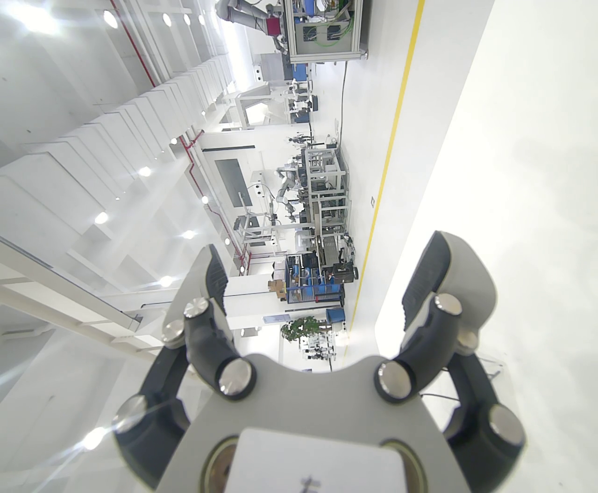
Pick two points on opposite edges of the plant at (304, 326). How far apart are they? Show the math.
Physical size ≈ 114.7 cm
Edges: (281, 334), (318, 322)
Size in pixels = √((318 - 281)² + (334 - 322)²) = 39 px
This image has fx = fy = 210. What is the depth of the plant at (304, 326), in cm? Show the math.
Distance = focal length × physical size / size in pixels = 210 × 114.7 / 39 = 617.6 cm
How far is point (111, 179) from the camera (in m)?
2.747
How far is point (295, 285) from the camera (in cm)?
557.0
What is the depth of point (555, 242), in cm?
19.0
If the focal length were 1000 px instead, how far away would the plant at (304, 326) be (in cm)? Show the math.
Distance = focal length × physical size / size in pixels = 1000 × 114.7 / 39 = 2941.0 cm
